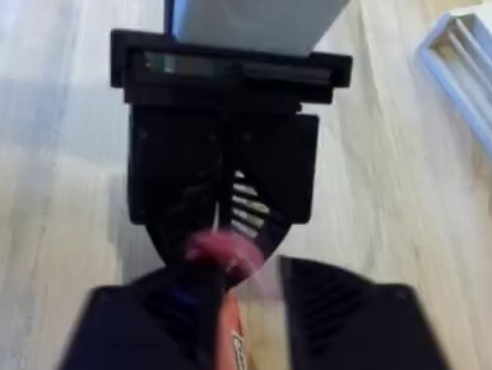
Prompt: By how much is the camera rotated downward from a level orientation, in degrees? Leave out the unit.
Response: 56

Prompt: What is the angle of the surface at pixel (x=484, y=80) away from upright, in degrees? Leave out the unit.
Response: 15

